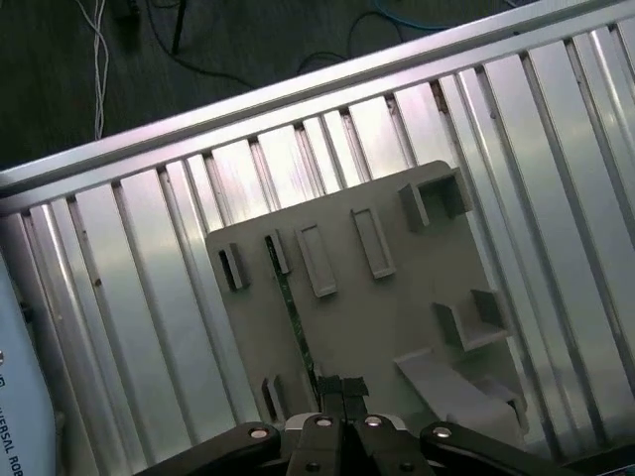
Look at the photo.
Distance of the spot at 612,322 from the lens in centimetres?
approximately 31.9 cm
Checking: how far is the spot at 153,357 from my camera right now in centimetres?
approximately 31.8 cm
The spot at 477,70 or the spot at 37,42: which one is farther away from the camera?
the spot at 37,42
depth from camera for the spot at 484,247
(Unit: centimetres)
approximately 32.4 cm
